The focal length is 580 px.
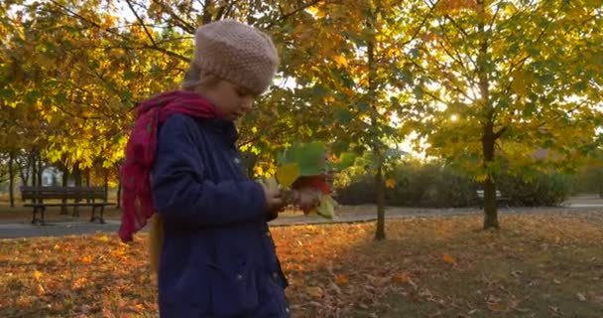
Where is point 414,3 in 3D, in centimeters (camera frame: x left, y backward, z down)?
(-189, -965, -260)

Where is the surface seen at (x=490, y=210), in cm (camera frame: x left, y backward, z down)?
(-339, -1034, 92)

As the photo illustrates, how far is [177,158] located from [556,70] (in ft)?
23.4

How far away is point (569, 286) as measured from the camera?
569cm

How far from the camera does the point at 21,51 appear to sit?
5.18 meters

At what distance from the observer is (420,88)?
509 cm

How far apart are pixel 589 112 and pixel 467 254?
3276mm

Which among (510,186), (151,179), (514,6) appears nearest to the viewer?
(151,179)

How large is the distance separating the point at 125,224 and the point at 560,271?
5.85 metres

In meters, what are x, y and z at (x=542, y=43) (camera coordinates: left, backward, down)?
(-3.43, -8.16, -1.64)

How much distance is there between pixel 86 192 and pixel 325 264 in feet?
35.7

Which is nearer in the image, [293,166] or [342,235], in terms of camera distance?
[293,166]

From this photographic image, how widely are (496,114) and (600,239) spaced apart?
252 centimetres

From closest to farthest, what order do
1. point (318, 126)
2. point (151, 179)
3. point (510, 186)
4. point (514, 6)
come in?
point (151, 179) → point (318, 126) → point (514, 6) → point (510, 186)

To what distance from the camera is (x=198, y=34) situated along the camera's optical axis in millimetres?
1851

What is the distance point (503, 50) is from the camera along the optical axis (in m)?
8.66

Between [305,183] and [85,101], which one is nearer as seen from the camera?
[305,183]

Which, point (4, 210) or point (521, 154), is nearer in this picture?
point (521, 154)

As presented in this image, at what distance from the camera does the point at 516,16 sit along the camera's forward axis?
336 inches

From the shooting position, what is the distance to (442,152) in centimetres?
947

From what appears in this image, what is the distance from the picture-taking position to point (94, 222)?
53.1 ft

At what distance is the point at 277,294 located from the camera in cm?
177

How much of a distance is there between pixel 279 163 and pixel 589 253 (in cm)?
672
